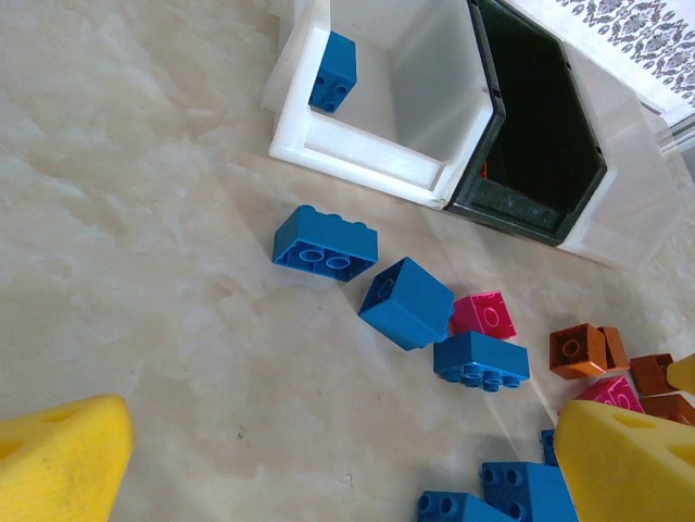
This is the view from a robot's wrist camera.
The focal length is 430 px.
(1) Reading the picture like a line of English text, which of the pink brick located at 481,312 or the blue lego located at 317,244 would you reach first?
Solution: the blue lego
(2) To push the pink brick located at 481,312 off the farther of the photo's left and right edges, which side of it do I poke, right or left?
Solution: right
